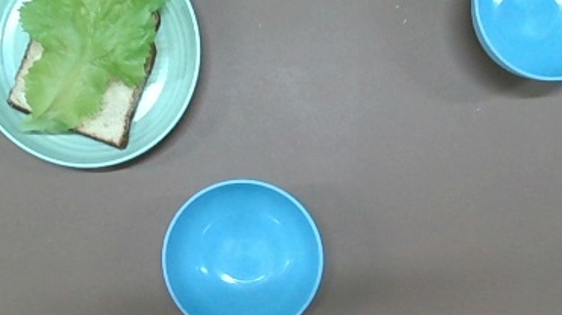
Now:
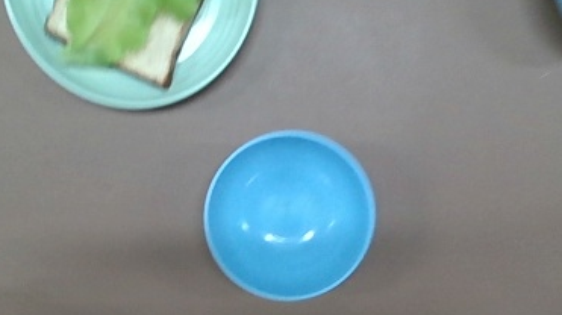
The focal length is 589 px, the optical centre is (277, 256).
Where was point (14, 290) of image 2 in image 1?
out of view
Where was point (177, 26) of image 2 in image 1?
[130, 90]
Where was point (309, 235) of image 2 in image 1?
[266, 275]
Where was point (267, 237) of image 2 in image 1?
[226, 279]
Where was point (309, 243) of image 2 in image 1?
[267, 282]
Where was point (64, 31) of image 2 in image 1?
[25, 103]
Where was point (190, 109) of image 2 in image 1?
[146, 165]
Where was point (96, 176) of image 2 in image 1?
[63, 233]
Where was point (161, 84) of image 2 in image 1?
[118, 144]
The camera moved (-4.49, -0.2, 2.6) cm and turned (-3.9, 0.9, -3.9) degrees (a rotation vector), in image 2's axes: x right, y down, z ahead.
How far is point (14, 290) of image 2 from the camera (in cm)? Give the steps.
Same point in image 1: out of view, so can't triangulate
Estimated depth ~ 52.6 cm
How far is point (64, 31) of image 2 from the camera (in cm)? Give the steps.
Same point in image 1: (25, 103)
Lens distortion: small
Without the rotation = (25, 103) rotated by (3.9, -0.9, 3.9) degrees = (21, 40)
Disparity in x = 21 - 64 = -43 px
Pixels from centre = 21 - 277 = -256 px
Depth = (focal length * move right - pixels from centre * move ahead) / disparity = (589 * (-4.49) - (-256) * 2.6) / (-43) = (-2644.61 - (-665.6)) / (-43) = -1979.01 / (-43) = 46.0 cm
